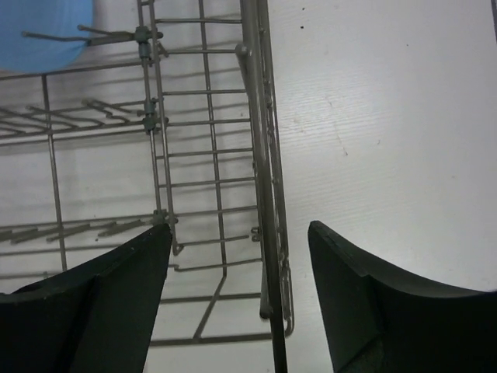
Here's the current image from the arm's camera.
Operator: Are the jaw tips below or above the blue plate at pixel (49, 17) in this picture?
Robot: below
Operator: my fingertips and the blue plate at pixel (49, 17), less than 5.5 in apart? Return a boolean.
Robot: false
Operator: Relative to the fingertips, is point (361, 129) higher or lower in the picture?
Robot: higher
